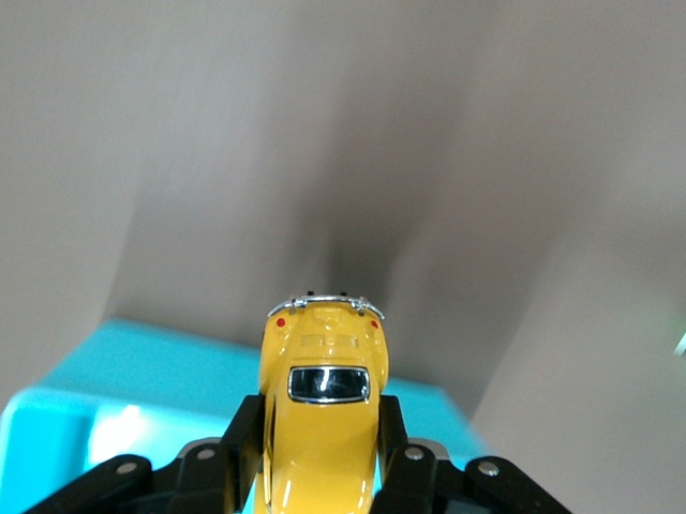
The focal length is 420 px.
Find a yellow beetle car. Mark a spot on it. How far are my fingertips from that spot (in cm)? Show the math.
Where the fingertips would meet: pixel (320, 418), depth ≈ 16.4 cm
Yellow beetle car: pixel (325, 353), depth ≈ 13.8 cm
Forward = object depth - fingertip depth = 13.8 - 16.4 = -2.6 cm
Right of the fingertips ≈ 0.3 cm
Down from the fingertips ≈ -3.2 cm
Distance = sqrt(forward^2 + right^2 + down^2) = sqrt((-2.6)^2 + 0.3^2 + (-3.2)^2) = 4.1 cm
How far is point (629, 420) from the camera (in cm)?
44.9
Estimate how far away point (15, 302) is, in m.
0.290
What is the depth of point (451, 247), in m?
0.337
